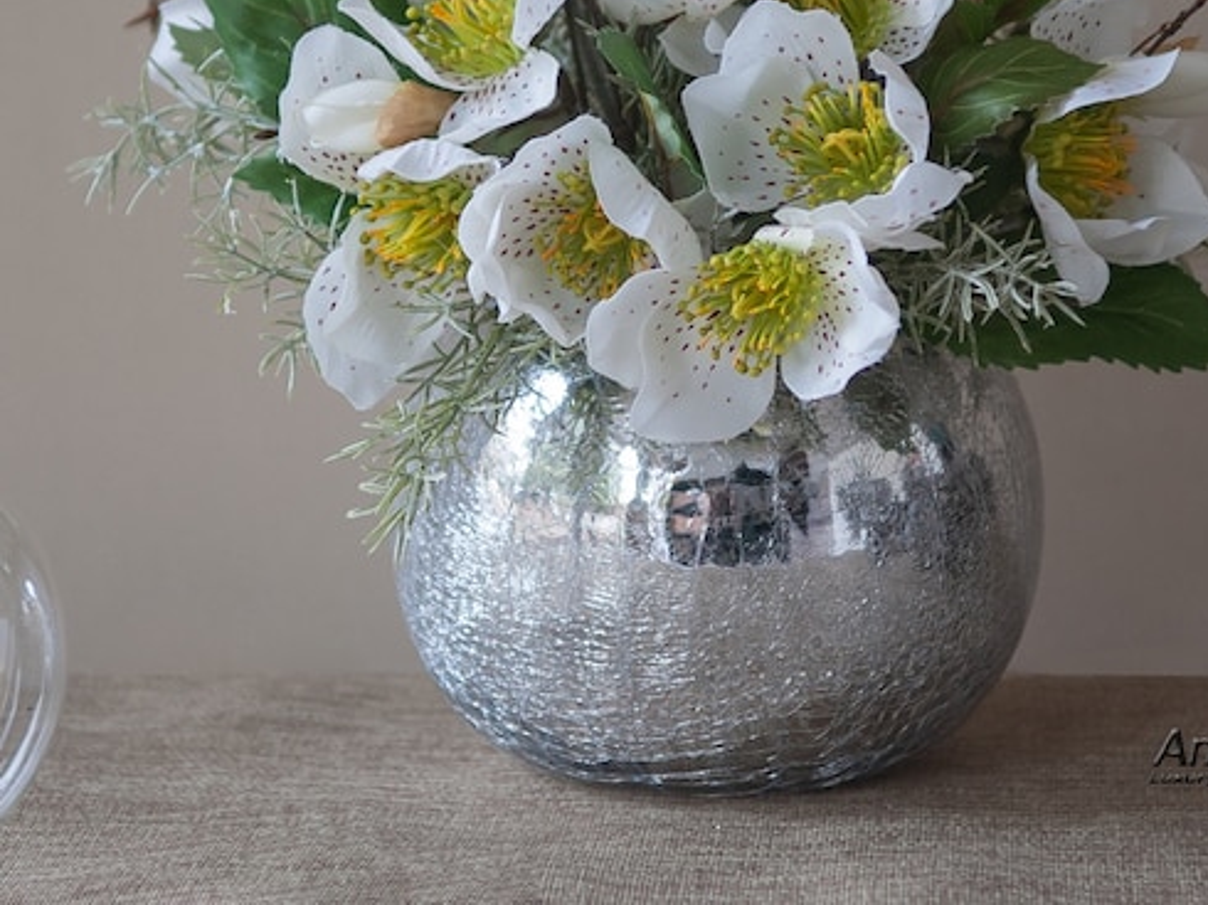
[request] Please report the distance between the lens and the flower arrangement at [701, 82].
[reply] 0.701 m.
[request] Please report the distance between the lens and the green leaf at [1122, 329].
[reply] 0.747 m.
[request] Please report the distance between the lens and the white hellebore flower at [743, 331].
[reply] 0.705 m.
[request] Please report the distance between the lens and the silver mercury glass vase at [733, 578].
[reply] 0.721 m.
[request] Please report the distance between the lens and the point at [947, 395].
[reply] 0.750 m.
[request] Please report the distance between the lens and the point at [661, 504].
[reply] 0.723 m.
